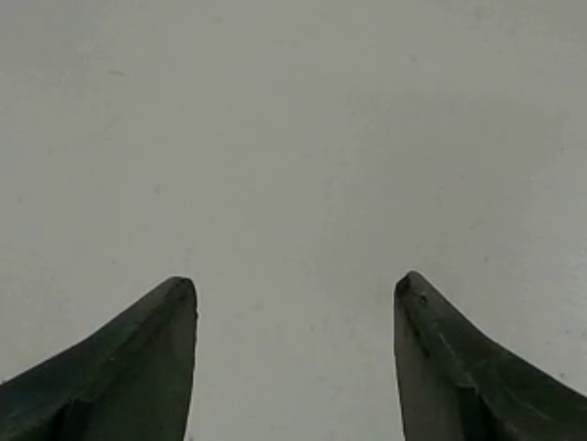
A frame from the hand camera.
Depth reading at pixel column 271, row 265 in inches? 13.7 inches.
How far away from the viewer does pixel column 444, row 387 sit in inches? 3.6 inches.
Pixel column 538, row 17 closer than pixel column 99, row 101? Yes.
